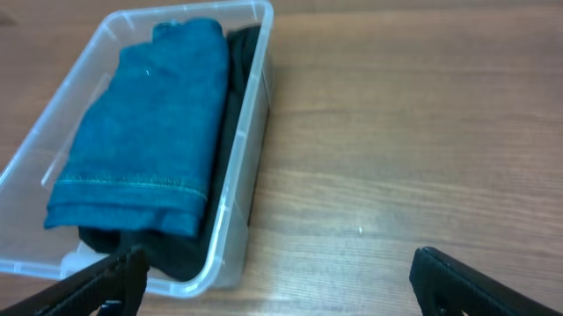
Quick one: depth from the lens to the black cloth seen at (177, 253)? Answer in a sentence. Measured from the camera, the black cloth seen at (177, 253) is 11.6 inches away.
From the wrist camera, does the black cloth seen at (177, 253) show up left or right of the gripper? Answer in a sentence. Compared with the jaws, the black cloth seen at (177, 253) is off to the left.
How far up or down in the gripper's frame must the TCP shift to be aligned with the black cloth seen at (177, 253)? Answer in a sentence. In gripper coordinates, the vertical correction needed to align with the black cloth seen at (177, 253) is 5.6 inches down.
